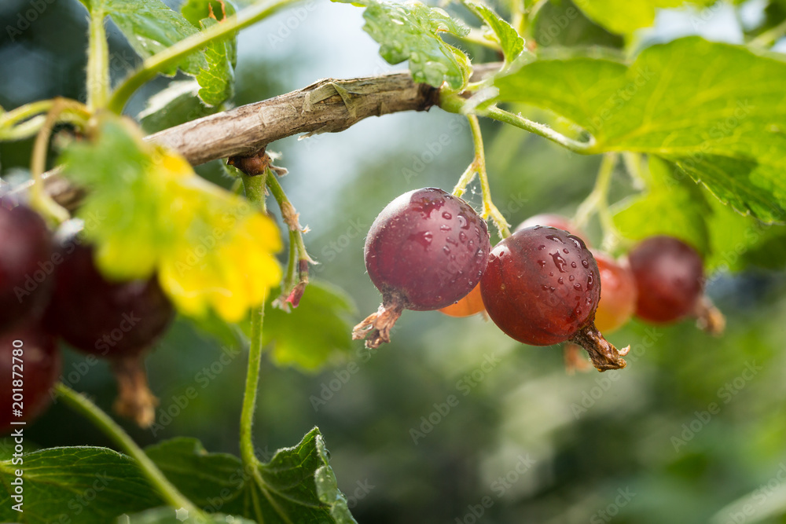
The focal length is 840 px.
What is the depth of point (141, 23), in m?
0.092
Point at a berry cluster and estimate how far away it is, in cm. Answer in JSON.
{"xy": [526, 276], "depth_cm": 9.4}
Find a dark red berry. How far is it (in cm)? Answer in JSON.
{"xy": [423, 257], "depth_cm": 9.0}
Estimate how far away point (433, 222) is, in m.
0.091
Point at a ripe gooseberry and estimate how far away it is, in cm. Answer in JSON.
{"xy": [110, 324], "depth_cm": 7.4}
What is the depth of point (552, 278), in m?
0.094
